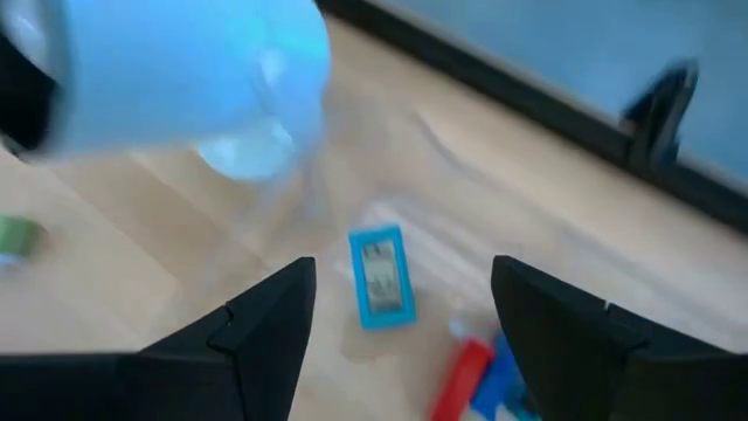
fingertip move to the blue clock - Left by 4 millimeters, down by 73 millimeters, forward by 121 millimeters
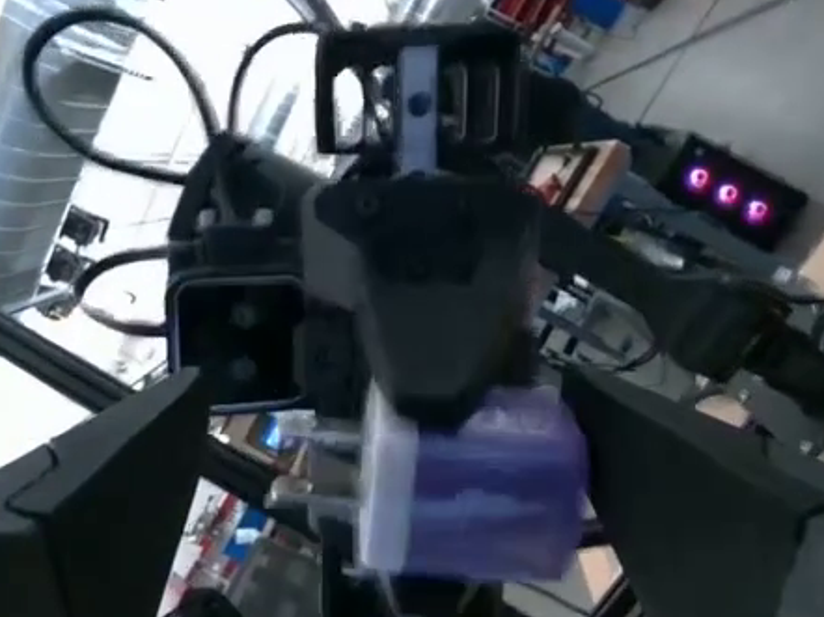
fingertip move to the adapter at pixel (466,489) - Right by 10 millimeters, down by 7 millimeters, back by 17 millimeters
